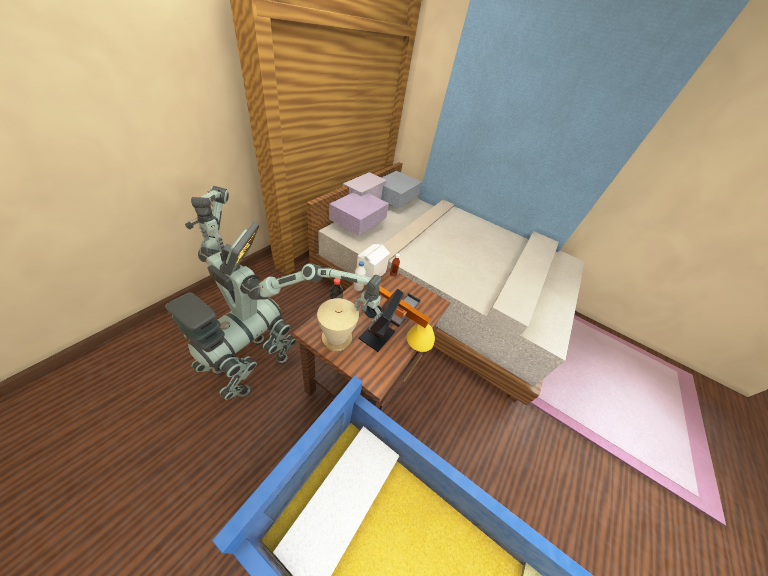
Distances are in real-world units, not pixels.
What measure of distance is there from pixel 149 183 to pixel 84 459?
172.7 centimetres

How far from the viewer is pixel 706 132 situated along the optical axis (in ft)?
6.496

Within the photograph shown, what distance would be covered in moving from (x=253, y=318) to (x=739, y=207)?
11.939 feet

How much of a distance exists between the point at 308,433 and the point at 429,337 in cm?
75.4

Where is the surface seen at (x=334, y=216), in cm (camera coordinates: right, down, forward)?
(-44.7, -64.5, 247.8)

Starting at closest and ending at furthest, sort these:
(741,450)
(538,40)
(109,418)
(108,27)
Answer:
1. (108,27)
2. (109,418)
3. (538,40)
4. (741,450)

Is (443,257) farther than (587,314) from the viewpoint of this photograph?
No

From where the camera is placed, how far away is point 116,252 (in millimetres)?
1897

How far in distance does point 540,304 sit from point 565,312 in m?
0.192

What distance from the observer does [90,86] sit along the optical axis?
1.436 metres

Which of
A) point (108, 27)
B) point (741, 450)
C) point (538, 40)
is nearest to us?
point (108, 27)

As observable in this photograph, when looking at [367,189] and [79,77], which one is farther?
[367,189]

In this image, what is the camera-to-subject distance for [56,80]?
4.393ft

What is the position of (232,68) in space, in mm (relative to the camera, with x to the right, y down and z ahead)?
(-1059, -1535, 1921)

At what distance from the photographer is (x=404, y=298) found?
180.9 centimetres

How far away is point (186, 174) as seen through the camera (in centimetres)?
201.4

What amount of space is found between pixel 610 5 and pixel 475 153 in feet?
3.882

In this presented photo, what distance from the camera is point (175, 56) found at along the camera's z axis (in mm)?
1648

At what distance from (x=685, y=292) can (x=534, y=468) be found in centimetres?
219.5

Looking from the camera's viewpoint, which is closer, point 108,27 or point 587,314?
point 108,27

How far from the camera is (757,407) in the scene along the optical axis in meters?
2.617

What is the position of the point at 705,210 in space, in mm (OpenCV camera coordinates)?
(2558, -617, 2186)

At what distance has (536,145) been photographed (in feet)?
7.769
